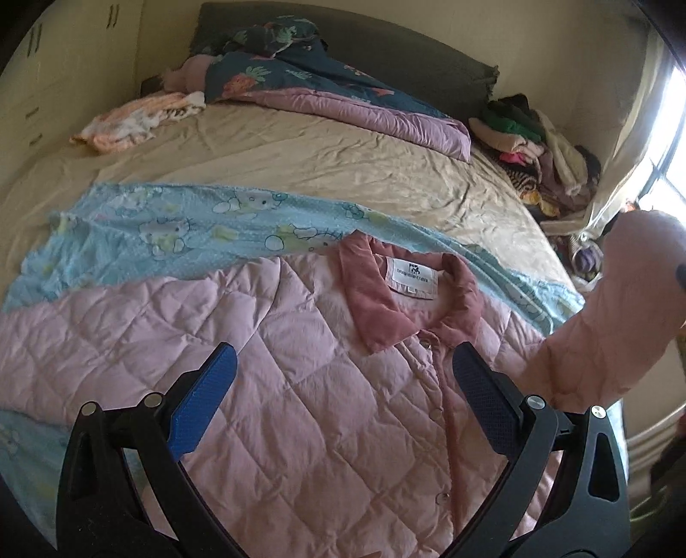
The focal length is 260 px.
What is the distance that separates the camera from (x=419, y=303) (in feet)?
1.222

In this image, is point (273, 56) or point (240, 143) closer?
point (240, 143)

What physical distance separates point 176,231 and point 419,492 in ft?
1.505

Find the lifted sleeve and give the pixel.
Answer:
(609, 309)

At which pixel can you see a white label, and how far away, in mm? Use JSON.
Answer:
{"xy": [413, 275], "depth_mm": 390}

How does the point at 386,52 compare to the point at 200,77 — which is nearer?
the point at 200,77

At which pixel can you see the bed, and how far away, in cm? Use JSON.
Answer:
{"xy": [300, 155], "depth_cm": 63.4}

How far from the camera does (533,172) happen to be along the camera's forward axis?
1.226 meters

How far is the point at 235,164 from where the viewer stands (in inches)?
20.79

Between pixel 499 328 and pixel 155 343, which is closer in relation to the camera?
pixel 155 343

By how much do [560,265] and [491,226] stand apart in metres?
0.328

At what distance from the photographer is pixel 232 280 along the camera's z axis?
0.965 ft

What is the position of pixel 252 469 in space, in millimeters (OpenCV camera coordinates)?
(-76, 166, 168)

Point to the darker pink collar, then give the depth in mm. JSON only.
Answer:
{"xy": [386, 301], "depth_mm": 331}

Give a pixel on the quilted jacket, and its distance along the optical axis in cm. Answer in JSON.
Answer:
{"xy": [275, 369], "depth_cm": 24.1}

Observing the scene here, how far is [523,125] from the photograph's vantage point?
3.843ft

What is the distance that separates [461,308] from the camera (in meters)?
0.355

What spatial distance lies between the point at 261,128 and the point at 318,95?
0.311 metres

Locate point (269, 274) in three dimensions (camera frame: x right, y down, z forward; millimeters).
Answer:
(-89, 2, 314)

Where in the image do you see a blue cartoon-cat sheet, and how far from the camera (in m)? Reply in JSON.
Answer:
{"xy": [180, 232], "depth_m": 0.345}

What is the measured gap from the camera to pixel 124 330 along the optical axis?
0.659 feet

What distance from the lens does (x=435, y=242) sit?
48.0 centimetres

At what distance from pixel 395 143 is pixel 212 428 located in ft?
3.314
